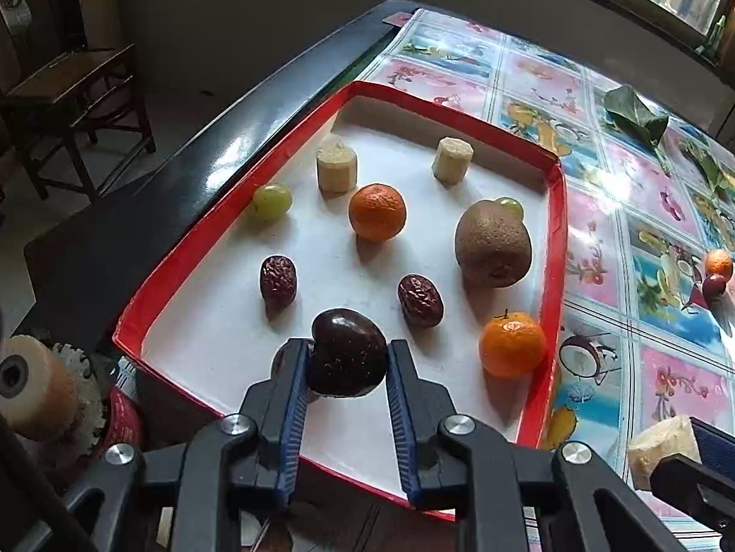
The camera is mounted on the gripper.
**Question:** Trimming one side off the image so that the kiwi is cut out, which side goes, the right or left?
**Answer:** Right.

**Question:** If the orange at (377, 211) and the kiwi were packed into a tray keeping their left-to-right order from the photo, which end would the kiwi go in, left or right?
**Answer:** Right.

